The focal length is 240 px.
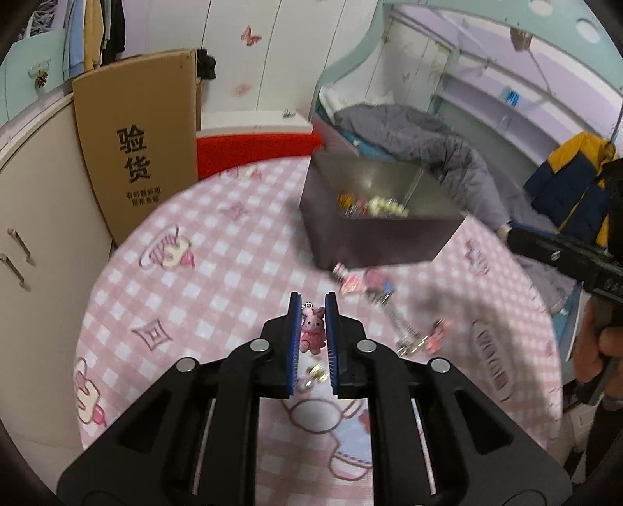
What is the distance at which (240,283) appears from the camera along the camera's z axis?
0.183 meters

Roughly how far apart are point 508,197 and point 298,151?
1.207m

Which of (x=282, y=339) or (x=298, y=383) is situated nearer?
(x=282, y=339)

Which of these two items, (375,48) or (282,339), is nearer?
(282,339)

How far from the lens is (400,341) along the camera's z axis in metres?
0.175

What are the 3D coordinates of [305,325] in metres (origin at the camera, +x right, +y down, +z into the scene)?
(-0.004, 0.044, 0.118)

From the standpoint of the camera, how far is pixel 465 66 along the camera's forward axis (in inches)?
52.38

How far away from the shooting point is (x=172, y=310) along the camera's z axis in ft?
0.495

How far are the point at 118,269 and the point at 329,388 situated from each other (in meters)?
0.194

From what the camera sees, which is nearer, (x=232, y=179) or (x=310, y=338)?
(x=310, y=338)

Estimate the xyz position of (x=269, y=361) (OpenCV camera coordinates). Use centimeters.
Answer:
(-1.5, 4.2, 7.5)

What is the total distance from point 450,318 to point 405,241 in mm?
93

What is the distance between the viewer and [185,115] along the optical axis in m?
0.629

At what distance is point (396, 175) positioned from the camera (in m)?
0.264

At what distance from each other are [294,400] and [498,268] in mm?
323

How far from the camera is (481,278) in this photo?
0.250 meters

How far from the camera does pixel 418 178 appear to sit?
26.8 cm
